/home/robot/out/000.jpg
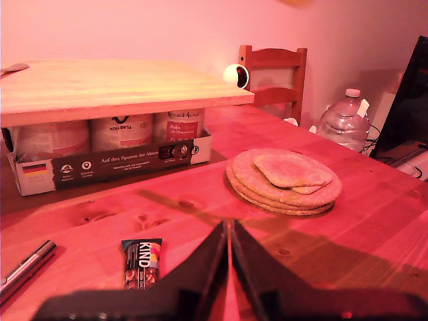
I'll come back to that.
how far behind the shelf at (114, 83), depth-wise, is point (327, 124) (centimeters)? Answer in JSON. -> {"result_cm": 52.1}
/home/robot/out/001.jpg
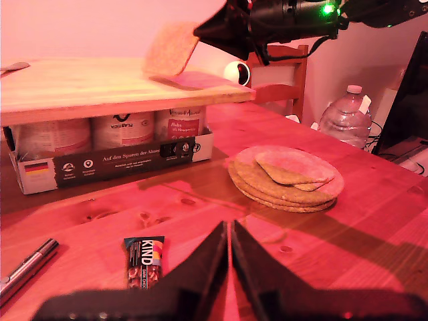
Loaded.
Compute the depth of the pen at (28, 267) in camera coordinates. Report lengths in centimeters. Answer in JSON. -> {"result_cm": 30.0}
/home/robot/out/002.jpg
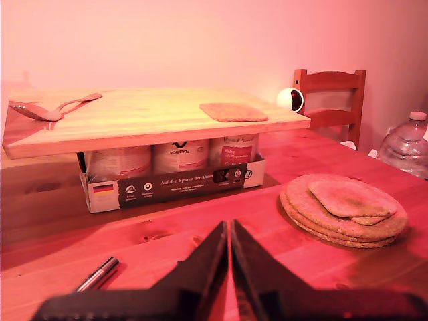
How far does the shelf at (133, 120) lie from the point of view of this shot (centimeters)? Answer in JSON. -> {"result_cm": 45.3}
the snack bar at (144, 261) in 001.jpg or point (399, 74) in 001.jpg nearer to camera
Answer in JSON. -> {"result": "snack bar at (144, 261) in 001.jpg"}
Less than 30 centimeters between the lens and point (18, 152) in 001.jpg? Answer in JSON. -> {"result": false}
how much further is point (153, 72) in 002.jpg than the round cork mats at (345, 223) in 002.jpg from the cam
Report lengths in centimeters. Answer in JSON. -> {"result_cm": 33.4}
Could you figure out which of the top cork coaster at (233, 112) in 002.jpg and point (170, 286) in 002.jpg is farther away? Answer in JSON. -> {"result": "top cork coaster at (233, 112) in 002.jpg"}
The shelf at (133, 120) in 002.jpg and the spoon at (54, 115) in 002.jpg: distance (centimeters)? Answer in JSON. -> {"result_cm": 10.6}
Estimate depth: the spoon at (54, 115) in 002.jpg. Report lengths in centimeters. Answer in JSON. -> {"result_cm": 42.4}
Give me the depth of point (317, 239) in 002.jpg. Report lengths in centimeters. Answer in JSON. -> {"result_cm": 45.3}
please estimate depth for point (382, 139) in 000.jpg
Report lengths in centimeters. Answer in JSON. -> {"result_cm": 135.2}
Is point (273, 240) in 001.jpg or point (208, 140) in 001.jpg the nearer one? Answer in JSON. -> {"result": "point (273, 240) in 001.jpg"}
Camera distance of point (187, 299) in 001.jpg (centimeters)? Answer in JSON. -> {"result_cm": 6.1}
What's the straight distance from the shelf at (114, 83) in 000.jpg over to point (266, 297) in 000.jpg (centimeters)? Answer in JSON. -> {"result_cm": 48.6}
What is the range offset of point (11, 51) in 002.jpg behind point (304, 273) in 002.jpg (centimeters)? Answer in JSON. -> {"result_cm": 22.0}
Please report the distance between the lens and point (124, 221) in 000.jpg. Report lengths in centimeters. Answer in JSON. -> {"result_cm": 40.4}
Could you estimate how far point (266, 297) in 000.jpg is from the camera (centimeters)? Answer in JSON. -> {"result_cm": 6.9}
